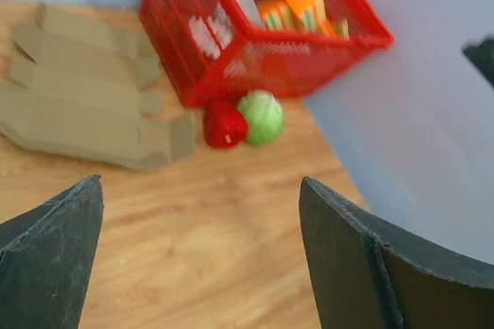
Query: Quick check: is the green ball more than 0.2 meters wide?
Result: Nope.
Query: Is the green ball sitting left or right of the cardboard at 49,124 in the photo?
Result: Right.
